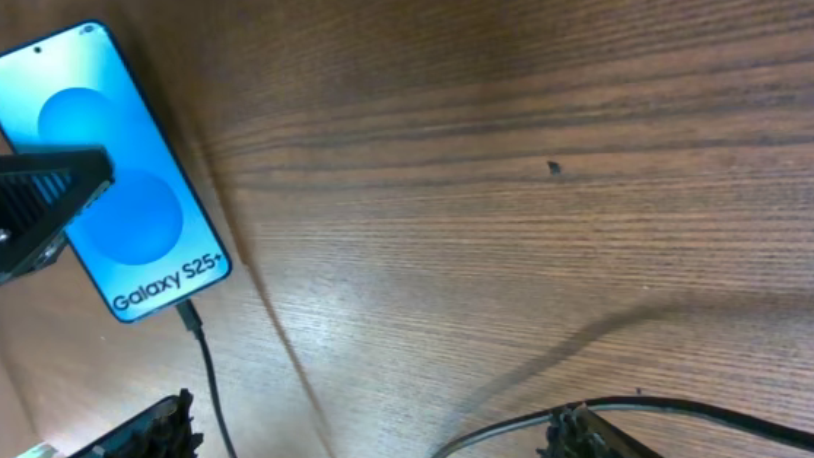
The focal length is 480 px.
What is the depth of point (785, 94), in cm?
12.3
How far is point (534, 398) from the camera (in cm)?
20.0
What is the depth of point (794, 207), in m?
0.13
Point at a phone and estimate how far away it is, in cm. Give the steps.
Position in the image: (59, 91)
Edges: (33, 43), (172, 303)
Apparent size = sqrt((172 - 33)**2 + (303 - 43)**2) = 295 px
True size ~ 16.1 cm
Depth = focal length * true size / apparent size = 480 * 16.1 / 295 = 26.2 cm
